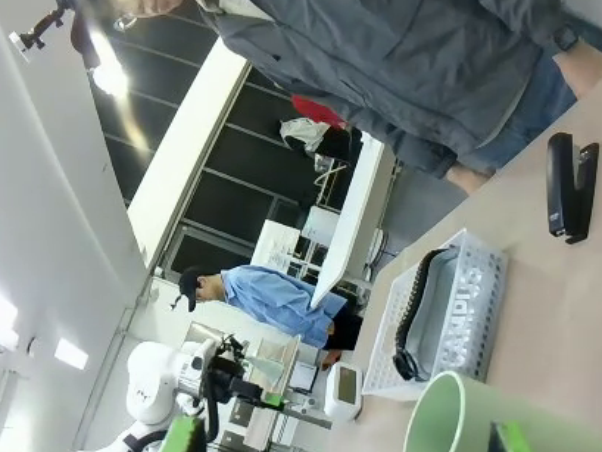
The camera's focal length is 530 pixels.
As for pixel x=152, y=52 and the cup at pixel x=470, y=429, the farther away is pixel x=152, y=52.
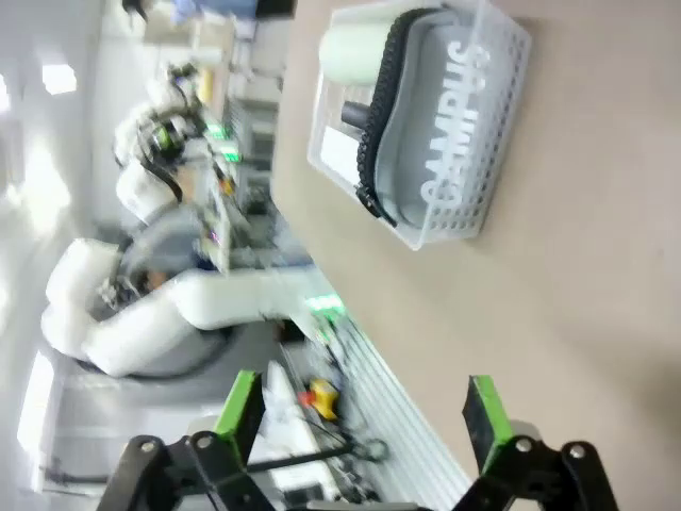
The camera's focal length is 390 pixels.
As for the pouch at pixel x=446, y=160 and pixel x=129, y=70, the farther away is pixel x=129, y=70.
